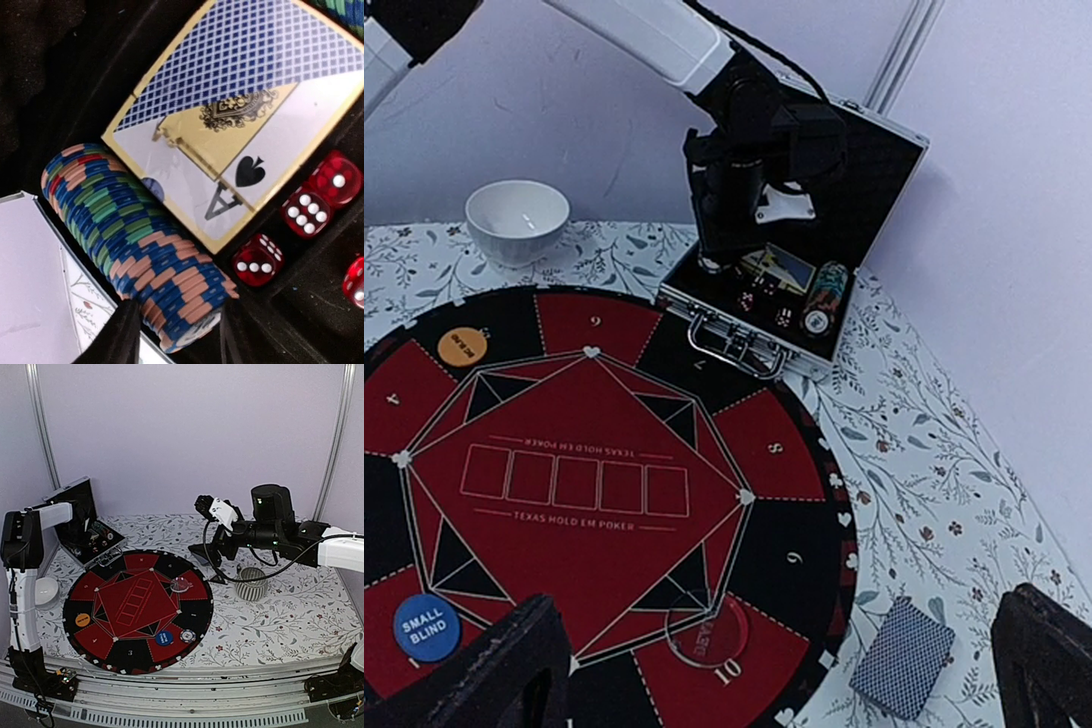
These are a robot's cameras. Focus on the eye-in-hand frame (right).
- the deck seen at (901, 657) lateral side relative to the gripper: Right
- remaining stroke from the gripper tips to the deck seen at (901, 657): 15.3 cm
